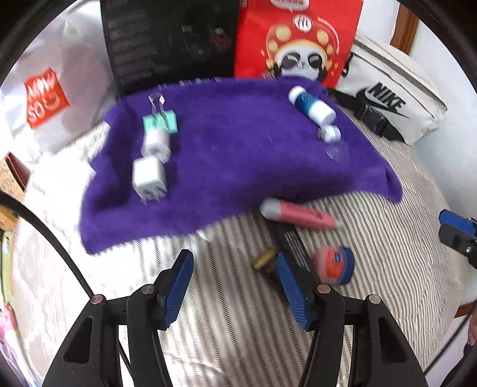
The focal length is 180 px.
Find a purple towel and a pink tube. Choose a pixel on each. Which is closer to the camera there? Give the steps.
Purple towel: pixel (242, 147), depth ≈ 20.6 cm
Pink tube: pixel (275, 210), depth ≈ 14.7 cm
Compare the depths: 14.7 < 20.6
Closer to the camera: pink tube
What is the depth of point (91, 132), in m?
0.223
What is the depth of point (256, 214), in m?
0.170
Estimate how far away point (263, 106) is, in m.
0.251
